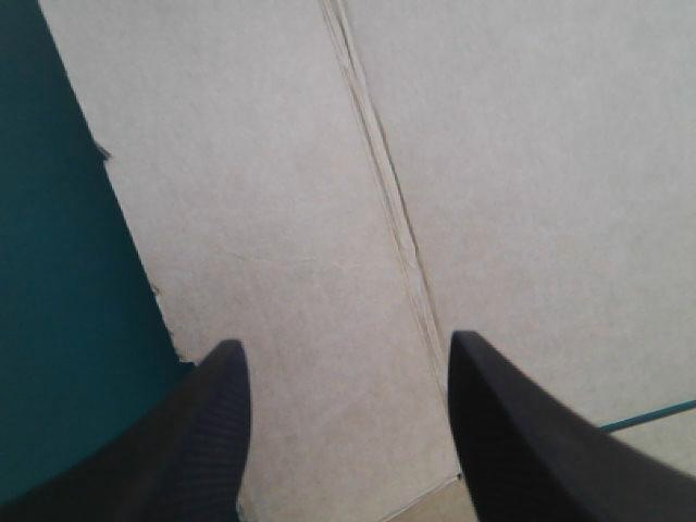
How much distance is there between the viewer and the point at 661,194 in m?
0.229

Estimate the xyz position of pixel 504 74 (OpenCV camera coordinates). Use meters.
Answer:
(0.064, -0.064, 0.217)

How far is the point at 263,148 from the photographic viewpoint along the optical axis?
0.220m

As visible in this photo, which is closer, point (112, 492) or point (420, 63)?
point (112, 492)

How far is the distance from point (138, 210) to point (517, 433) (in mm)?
183

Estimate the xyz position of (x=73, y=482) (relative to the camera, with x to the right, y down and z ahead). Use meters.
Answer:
(-0.034, 0.031, 0.068)

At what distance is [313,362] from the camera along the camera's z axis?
239 millimetres

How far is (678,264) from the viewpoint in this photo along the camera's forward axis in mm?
236

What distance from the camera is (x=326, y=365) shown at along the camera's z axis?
0.788ft

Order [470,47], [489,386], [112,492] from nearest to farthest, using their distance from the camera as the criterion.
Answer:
[112,492] → [489,386] → [470,47]

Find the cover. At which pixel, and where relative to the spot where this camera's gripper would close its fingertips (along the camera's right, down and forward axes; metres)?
(239, 207), offset (-0.045, -0.043, 0.104)

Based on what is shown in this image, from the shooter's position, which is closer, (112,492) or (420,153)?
(112,492)

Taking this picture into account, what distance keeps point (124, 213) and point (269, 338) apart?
79 millimetres

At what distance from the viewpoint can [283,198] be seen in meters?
0.224

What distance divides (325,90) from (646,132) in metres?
0.133

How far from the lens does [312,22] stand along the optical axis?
0.210m

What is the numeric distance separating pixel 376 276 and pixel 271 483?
0.106 meters

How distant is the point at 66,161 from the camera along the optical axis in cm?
22.0
